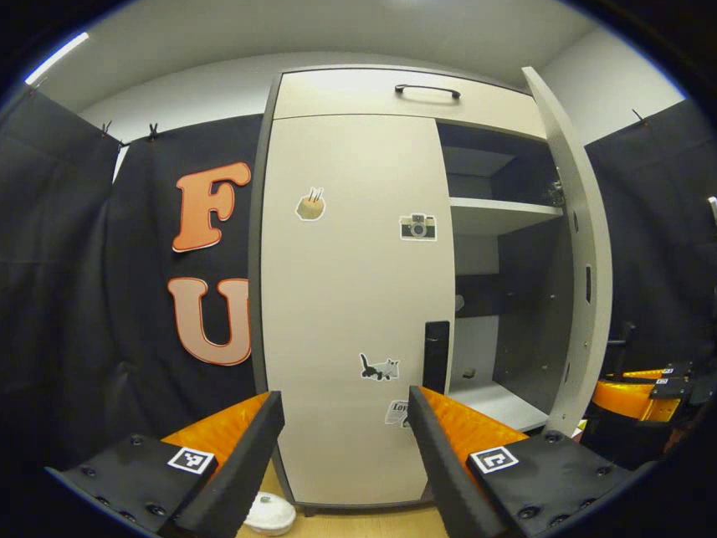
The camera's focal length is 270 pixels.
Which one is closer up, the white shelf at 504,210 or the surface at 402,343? the surface at 402,343
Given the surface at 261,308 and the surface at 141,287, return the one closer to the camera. the surface at 261,308
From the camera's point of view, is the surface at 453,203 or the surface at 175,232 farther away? the surface at 175,232
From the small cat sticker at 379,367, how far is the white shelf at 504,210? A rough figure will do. 34 cm
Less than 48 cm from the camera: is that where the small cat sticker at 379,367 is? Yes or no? yes
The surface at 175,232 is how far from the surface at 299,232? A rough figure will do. 66 cm
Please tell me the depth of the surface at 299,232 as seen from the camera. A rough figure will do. 34 cm
